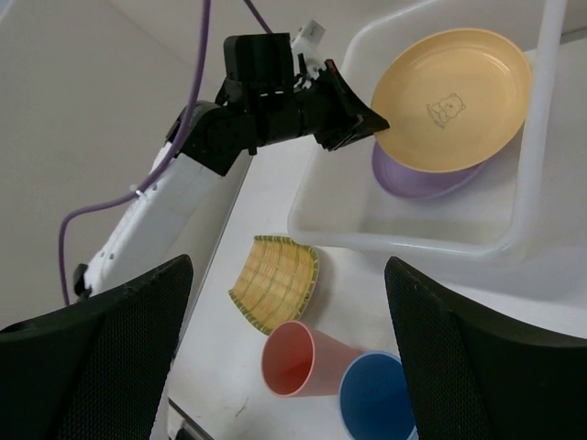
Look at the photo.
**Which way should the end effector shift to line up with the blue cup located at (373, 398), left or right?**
right

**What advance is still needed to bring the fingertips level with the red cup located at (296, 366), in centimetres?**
~7.3 centimetres

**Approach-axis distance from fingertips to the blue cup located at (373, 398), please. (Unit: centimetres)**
~1.8 centimetres

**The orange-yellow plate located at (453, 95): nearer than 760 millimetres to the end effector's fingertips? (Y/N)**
Y

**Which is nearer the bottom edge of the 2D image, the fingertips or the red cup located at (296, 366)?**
the red cup located at (296, 366)

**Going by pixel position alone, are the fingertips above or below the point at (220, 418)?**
above

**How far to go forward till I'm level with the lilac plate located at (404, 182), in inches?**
~12.6 inches

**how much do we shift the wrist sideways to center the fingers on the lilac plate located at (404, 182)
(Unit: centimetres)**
right by 16.4 centimetres

